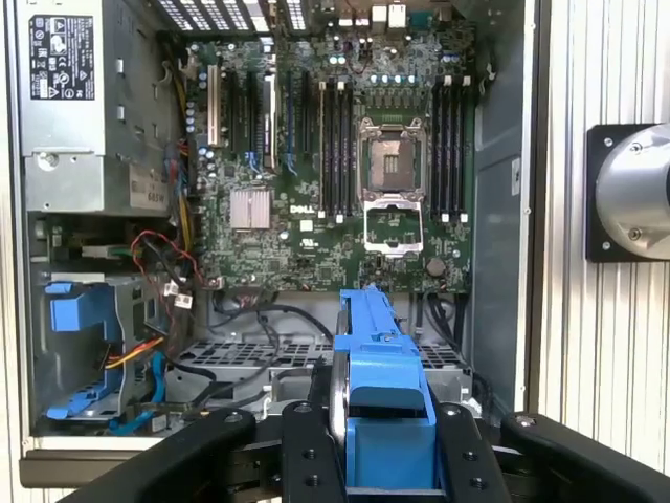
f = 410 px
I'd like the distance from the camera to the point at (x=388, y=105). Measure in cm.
about 44.9 centimeters
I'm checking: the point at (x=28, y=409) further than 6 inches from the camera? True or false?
true
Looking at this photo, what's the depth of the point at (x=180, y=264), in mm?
about 419 millimeters
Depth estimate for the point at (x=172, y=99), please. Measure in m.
about 0.437 meters
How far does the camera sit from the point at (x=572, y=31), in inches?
about 18.5 inches
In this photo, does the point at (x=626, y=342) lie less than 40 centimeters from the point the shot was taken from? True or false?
false
